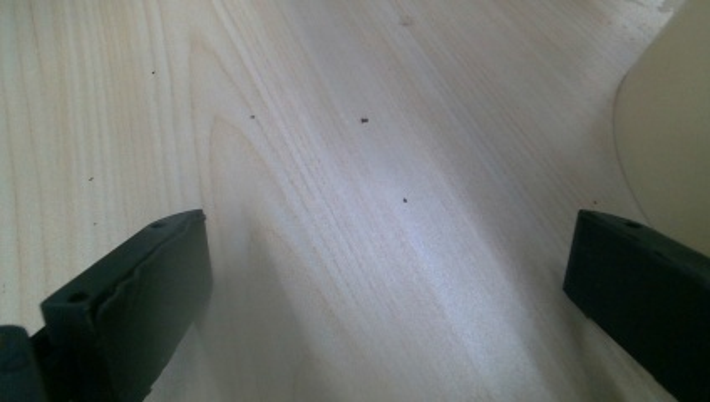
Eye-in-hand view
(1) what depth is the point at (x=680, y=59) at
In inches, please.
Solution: That's 3.8 inches.
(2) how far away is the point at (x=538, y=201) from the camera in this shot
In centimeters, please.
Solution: 10.7 centimeters from the camera.
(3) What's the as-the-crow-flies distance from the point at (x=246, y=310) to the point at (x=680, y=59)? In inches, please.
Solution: Roughly 5.2 inches in a straight line.
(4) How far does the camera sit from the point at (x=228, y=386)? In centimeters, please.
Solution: About 8.6 centimeters.
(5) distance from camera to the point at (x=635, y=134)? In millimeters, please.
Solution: Maybe 112 millimeters.
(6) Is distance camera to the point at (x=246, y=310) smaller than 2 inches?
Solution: No.
